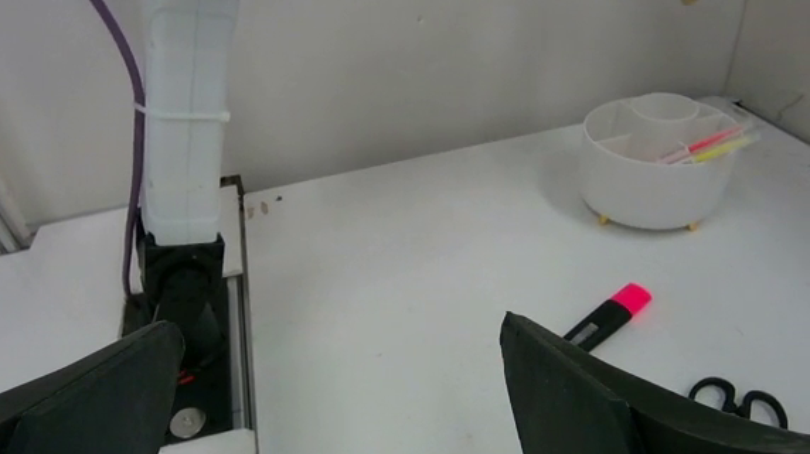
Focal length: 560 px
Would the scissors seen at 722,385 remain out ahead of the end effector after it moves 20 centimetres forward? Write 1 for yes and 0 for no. 0
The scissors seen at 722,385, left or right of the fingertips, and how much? 11.4 inches to the right
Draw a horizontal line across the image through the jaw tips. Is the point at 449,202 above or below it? above
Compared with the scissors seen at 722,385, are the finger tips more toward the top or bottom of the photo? top
